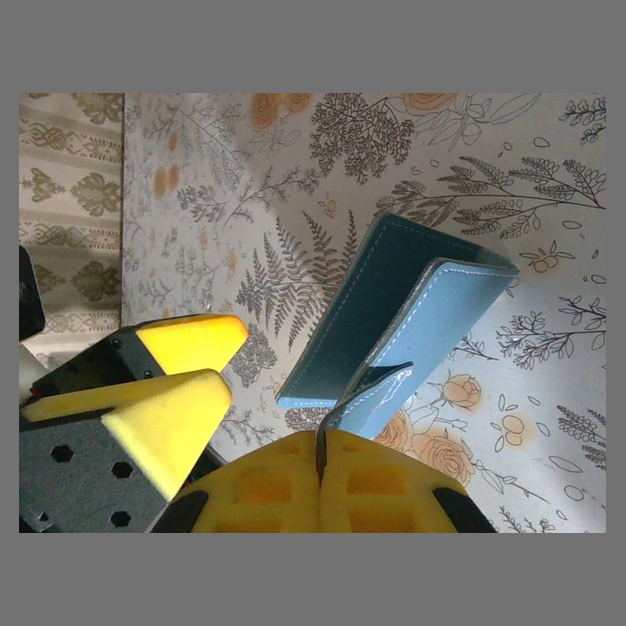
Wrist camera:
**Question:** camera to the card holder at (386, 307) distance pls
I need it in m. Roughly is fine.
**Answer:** 0.15 m

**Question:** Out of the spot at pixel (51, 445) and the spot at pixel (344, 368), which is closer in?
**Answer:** The spot at pixel (51, 445)

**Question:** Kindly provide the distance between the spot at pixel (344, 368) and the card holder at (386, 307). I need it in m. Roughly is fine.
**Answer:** 0.03 m

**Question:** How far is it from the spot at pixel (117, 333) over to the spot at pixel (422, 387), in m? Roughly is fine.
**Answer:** 0.18 m

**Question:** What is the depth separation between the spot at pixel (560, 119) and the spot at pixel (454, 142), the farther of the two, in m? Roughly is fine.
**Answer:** 0.03 m

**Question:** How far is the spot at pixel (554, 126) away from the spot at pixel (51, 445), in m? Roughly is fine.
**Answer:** 0.21 m

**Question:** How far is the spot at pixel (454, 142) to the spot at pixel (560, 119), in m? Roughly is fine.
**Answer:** 0.04 m

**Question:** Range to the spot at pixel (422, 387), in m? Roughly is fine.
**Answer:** 0.19 m

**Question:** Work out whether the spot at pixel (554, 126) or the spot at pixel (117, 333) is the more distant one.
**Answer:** The spot at pixel (117, 333)

